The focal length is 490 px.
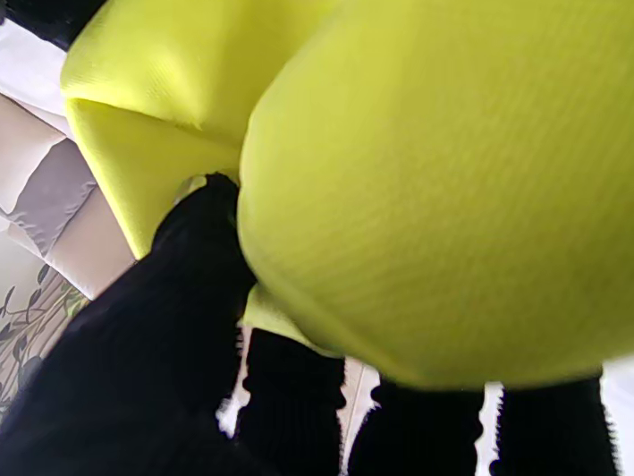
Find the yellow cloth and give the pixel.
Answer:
(532, 155)

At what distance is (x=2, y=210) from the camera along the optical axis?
85.5 centimetres

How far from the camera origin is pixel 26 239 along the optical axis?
831 mm

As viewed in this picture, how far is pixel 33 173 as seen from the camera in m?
0.856

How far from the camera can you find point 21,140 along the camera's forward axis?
88.3cm

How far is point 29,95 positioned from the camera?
87.8cm

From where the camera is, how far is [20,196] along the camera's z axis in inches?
33.64

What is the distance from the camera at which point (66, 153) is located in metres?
0.849

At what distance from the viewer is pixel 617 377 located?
494 mm
